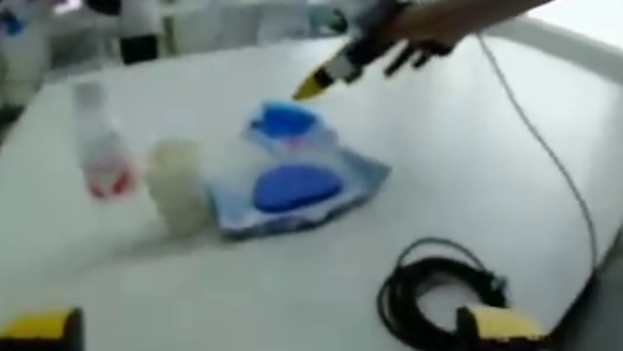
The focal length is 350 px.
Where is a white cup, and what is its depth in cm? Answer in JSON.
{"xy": [173, 167], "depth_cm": 33.0}
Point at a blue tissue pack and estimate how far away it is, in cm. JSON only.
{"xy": [297, 178], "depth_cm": 42.6}
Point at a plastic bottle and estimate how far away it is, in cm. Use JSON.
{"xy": [107, 165], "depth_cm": 30.2}
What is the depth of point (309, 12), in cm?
272.0
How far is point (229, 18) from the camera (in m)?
1.577
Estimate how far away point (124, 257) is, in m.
0.332
